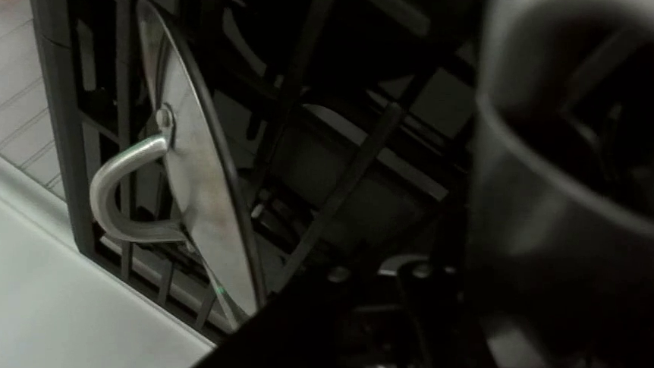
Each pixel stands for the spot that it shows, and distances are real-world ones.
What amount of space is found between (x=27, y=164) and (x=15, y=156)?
2.0 centimetres

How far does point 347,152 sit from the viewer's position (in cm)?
33.3

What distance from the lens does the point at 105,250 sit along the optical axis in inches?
26.35

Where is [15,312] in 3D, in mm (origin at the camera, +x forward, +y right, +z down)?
(727, -388, 161)

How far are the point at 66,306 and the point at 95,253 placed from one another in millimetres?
131

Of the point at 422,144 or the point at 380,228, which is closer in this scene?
the point at 422,144

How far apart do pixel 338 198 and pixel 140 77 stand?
148mm

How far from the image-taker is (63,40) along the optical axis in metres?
0.371

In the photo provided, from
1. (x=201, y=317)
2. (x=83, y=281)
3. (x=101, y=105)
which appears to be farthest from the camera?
(x=83, y=281)

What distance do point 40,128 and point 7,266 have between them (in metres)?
0.211

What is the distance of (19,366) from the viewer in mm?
699

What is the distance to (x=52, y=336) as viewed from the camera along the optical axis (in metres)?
0.726

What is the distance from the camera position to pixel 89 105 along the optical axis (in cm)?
43.6

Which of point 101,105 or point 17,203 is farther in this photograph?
point 17,203

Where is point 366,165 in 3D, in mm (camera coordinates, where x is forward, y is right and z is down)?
(323, 24, -11)

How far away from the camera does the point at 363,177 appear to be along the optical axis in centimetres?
34.6

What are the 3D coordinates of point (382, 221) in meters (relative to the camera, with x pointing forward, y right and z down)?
(0.382, 0.039, 0.026)

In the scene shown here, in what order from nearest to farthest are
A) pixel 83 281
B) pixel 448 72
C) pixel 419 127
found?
1. pixel 448 72
2. pixel 419 127
3. pixel 83 281

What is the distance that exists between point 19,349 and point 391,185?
1.915 feet

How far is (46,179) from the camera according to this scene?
81.1cm

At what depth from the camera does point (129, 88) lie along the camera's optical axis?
0.367 metres

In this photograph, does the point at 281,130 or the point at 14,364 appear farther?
the point at 14,364

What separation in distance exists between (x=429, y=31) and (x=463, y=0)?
19 millimetres
